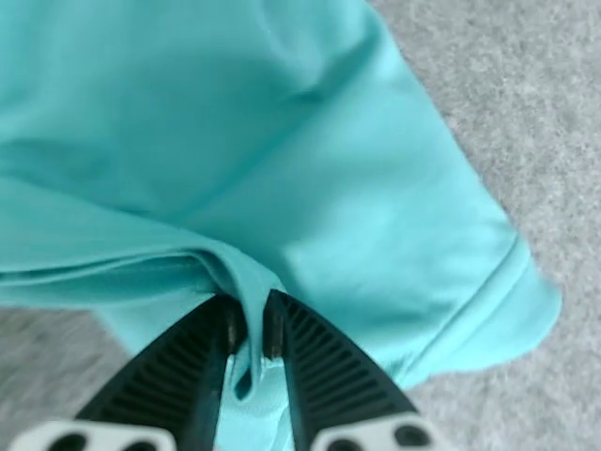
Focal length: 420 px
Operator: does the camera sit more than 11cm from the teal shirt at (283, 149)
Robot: Yes.
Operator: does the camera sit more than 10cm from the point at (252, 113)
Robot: Yes.
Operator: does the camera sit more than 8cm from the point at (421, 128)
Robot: Yes.
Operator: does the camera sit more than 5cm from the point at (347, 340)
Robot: Yes.
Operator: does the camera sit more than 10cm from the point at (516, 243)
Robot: Yes.
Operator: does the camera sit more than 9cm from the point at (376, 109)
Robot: Yes.
